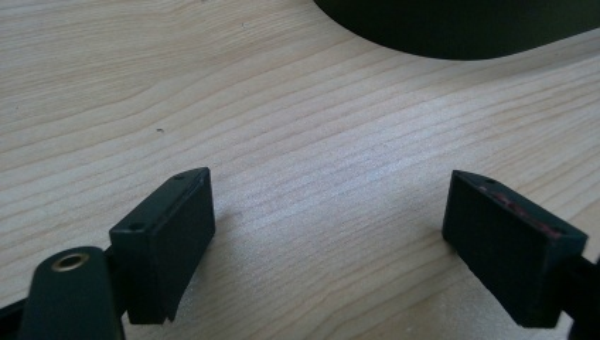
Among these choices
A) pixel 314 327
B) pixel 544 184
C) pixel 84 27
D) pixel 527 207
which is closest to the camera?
pixel 527 207

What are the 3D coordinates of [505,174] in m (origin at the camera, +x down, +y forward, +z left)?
(0.002, 0.118, -0.079)

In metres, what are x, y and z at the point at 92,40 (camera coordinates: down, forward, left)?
(-0.063, 0.147, 0.100)

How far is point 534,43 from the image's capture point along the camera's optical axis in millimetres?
145

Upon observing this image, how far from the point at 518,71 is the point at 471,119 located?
0.135 ft

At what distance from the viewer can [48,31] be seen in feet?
0.488

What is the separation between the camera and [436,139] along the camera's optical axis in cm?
12.5

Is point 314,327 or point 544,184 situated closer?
point 314,327

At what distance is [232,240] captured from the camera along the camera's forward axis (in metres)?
0.104

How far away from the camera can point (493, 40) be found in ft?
0.442

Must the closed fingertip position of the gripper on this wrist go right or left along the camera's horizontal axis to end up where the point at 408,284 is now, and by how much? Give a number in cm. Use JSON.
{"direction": "right", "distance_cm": 2.5}

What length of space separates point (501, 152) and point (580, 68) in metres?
0.070

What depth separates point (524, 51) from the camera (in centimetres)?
14.9

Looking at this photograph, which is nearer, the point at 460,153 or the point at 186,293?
the point at 186,293

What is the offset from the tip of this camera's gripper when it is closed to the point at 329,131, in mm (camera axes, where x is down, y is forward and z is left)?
(-23, 12, -2)

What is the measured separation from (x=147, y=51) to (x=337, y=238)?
4.81 inches

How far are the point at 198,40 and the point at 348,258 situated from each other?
0.122m

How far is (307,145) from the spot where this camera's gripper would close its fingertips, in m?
0.020

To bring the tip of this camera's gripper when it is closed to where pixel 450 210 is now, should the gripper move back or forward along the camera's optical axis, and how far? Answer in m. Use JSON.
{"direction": "back", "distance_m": 0.024}

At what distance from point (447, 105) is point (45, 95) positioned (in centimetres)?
17.3

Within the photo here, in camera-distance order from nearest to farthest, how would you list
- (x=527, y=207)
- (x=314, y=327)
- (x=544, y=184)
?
(x=527, y=207), (x=314, y=327), (x=544, y=184)

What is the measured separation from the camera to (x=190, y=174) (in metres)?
0.084

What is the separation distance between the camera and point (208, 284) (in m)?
0.097

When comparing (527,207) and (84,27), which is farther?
(84,27)

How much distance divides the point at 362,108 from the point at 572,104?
94 mm

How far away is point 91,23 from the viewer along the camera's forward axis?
6.00 inches

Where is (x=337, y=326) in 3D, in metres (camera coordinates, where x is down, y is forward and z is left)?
(0.047, 0.092, -0.011)
